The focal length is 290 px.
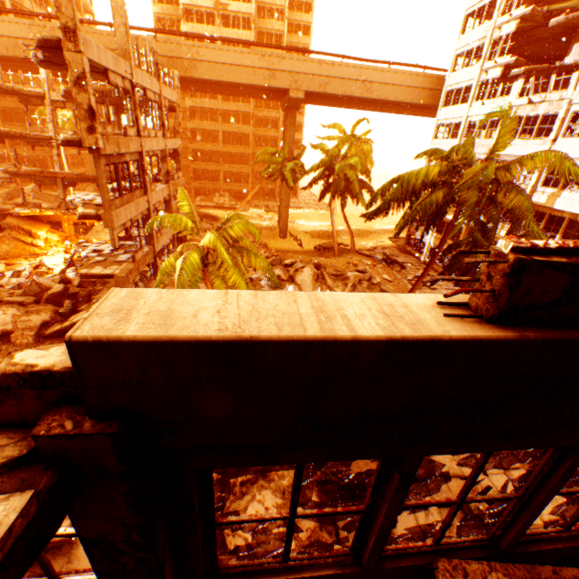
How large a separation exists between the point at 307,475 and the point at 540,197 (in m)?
23.2

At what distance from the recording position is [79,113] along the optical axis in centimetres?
1098

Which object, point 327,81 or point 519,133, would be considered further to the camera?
point 327,81

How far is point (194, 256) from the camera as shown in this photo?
10.1 metres

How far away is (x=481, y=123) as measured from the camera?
1262 centimetres

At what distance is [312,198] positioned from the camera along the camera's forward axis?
66.2 metres

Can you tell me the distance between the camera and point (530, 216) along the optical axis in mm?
11722

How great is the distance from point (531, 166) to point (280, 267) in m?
17.0

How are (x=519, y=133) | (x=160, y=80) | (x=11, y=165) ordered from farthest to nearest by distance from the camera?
(x=11, y=165) → (x=519, y=133) → (x=160, y=80)

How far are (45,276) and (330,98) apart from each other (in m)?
34.6

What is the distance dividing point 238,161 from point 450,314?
68.9m

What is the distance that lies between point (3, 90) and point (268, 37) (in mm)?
44022

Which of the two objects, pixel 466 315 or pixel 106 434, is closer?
pixel 106 434

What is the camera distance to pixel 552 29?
918 inches

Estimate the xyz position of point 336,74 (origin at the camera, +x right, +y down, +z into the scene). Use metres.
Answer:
(4.99, -22.86, 31.13)

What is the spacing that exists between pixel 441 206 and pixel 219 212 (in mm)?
36069

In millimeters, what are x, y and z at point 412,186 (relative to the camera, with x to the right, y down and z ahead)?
(5087, -4281, 12094)

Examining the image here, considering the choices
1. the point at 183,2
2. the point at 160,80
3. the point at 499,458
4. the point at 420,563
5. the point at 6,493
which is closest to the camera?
the point at 6,493

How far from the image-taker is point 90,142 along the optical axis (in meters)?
11.4

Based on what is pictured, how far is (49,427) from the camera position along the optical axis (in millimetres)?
1275

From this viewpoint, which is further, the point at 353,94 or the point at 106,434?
the point at 353,94

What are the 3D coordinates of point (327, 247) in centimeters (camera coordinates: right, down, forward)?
(483, -538, 3739)

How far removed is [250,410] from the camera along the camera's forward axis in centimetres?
142
